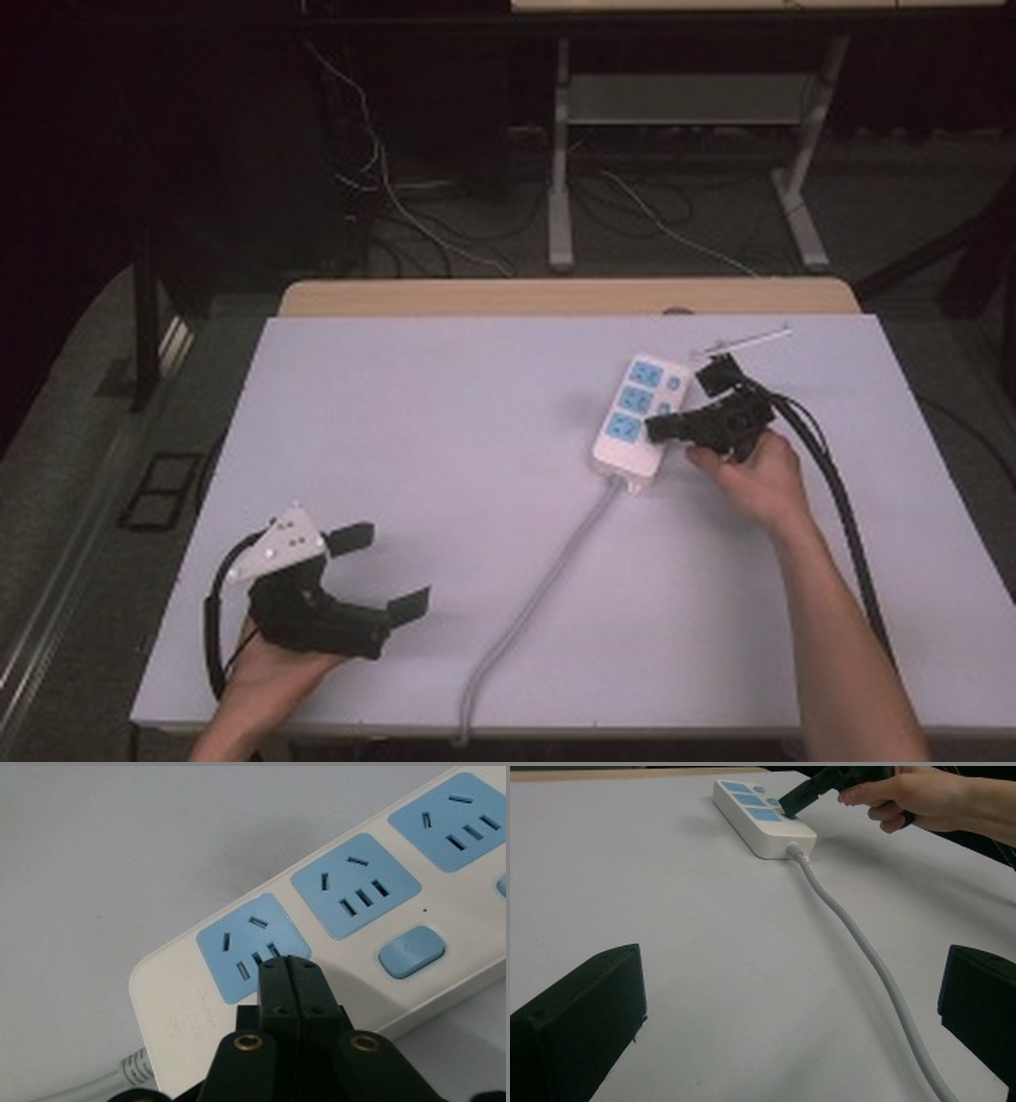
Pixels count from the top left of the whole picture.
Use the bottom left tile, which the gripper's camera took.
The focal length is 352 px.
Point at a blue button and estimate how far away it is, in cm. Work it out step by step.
Pixel: (410, 951)
Edges: (385, 967), (437, 936)
Apparent size = sqrt((437 - 385)^2 + (967 - 936)^2) = 61 px
Physical size ≈ 1.8 cm
Depth = focal length * physical size / apparent size = 352 * 1.8 / 61 = 10.4 cm
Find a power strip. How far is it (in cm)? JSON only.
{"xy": [393, 920], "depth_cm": 11.0}
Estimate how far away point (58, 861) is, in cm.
24.0
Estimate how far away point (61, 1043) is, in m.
0.17
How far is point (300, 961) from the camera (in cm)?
10.6
